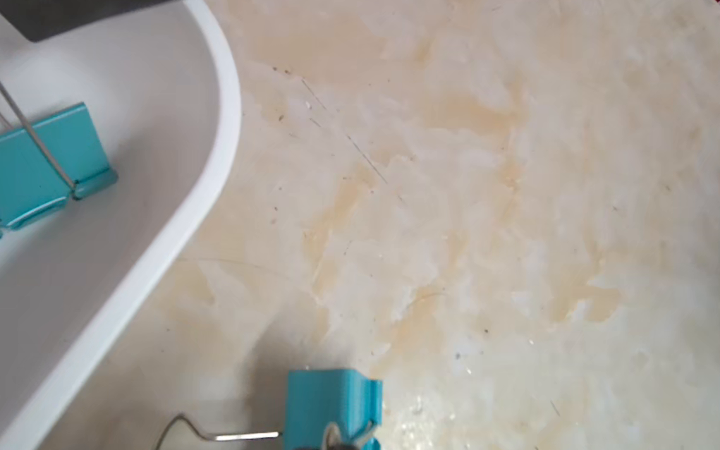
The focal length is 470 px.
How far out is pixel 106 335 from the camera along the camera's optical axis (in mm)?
88

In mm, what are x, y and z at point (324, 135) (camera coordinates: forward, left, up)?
(204, 16, 36)

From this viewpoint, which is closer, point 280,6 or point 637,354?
point 280,6

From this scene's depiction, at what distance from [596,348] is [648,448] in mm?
45

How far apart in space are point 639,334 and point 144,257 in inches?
9.44

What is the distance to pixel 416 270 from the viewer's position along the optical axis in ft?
0.663

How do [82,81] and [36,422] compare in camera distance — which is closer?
[36,422]

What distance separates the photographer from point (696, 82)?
13.83 inches

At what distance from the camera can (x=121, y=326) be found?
0.090m

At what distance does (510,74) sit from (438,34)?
4.7 centimetres

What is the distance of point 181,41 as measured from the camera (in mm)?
124

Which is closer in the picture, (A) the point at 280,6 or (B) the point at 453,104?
(A) the point at 280,6

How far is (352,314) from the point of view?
0.601 feet

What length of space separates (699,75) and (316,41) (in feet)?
0.972

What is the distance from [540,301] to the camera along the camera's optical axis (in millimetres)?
226

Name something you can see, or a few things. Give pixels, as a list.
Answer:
- teal binder clip [322,404]

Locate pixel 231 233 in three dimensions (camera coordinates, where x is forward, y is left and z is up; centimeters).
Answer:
(17.2, 4.8, -0.3)

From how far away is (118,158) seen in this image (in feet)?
0.514
